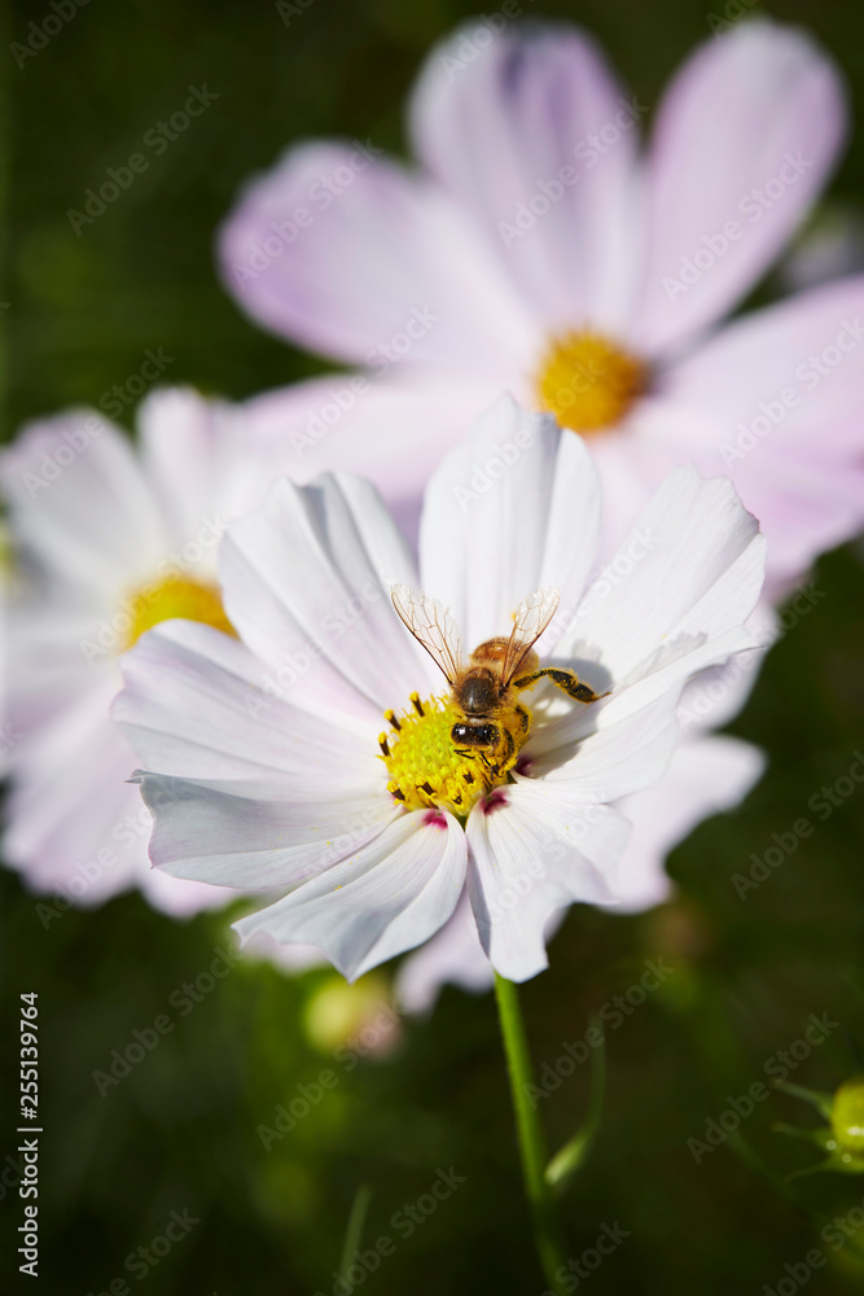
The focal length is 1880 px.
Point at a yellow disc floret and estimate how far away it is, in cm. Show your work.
Position in the image: (437, 760)
Opposite edges: (385, 717), (483, 796)
Apparent size = √((483 - 385)² + (796 - 717)²) = 126 px
Physical size ≈ 1.2 cm
Distance = focal length × physical size / apparent size = 1880 × 1.2 / 126 = 17.9 cm
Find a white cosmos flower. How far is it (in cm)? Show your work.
Position in the image: (358, 664)
Opposite edges: (150, 850), (757, 524)
Apparent size = √((757 - 150)² + (850 - 524)²) = 689 px
Physical size ≈ 6.5 cm
Distance = focal length × physical size / apparent size = 1880 × 6.5 / 689 = 17.7 cm
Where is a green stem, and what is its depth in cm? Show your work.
Position in the image: (529, 1133)
Opposite edges: (503, 977), (557, 1291)
Apparent size = √((557 - 503)² + (1291 - 977)²) = 319 px
Physical size ≈ 2.8 cm
Distance = focal length × physical size / apparent size = 1880 × 2.8 / 319 = 16.5 cm
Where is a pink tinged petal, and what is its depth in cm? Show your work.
Position in the image: (733, 171)
Opposite edges: (661, 353), (793, 29)
Apparent size = √((793 - 661)² + (353 - 29)²) = 350 px
Physical size ≈ 4.3 cm
Distance = focal length × physical size / apparent size = 1880 × 4.3 / 350 = 23.1 cm
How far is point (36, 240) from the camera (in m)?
0.328
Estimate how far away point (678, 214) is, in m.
0.242
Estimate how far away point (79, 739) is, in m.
0.242
